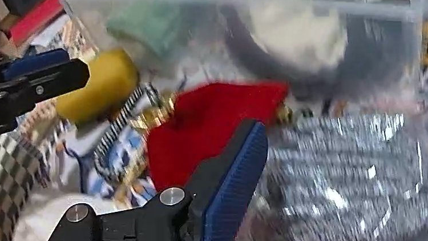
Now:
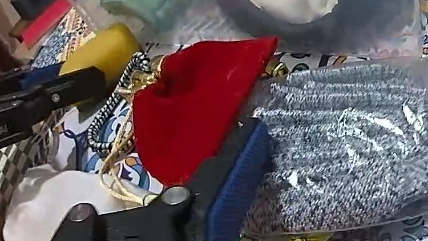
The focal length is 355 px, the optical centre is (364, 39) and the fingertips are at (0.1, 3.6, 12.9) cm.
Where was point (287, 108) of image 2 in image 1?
[297, 151]
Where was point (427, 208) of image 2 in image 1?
out of view
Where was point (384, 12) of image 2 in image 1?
[384, 65]
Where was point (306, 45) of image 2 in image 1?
[309, 88]
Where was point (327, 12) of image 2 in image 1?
[333, 64]
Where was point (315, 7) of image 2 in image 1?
[321, 58]
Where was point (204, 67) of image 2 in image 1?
[215, 107]
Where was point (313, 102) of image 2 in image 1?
[322, 148]
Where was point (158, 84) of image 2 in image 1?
[171, 120]
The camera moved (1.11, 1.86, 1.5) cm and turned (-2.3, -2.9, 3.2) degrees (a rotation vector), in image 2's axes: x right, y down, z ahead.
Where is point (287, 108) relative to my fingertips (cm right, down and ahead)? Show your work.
Match in image 1: (297, 151)
Lens distortion: small
Without the rotation = (297, 151) rotated by (2.3, 2.9, -3.2) degrees = (322, 138)
Parallax in x = 322 − 287 = 35 px
Pixels from centre = 322 − 364 = -42 px
Depth = (focal length × move right − pixels from centre × move ahead) / parallax = (355 × 1.11 − (-42) × 1.5) / 35 = (394.05 − (-63)) / 35 = 457.05 / 35 = 13.1 cm
Right of the camera = (x − centre x) × depth / focal length = (287 − 364) × 13.1 / 355 = -2.8 cm
Down from the camera = (y − centre y) × depth / focal length = (108 − 39) × 13.1 / 355 = 2.5 cm
Offset = (right, down, depth) − fingertips = (-2.8, 2.5, 13.1) − (0.1, 3.6, 12.9) = (-2.9, -1.1, 0.2) cm
Would closing now pinch that exact spot? maybe
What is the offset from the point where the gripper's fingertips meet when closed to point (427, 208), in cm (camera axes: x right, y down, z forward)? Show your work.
Match in image 1: out of view, so can't triangulate
Estimated depth ≈ 11.3 cm
Right of the camera ≈ 2.2 cm
Down from the camera ≈ 5.9 cm
Offset = (right, down, depth) − fingertips = (2.2, 5.9, 11.3) − (0.1, 3.6, 12.9) = (2.1, 2.3, -1.6) cm
Would closing now pinch that exact spot? maybe
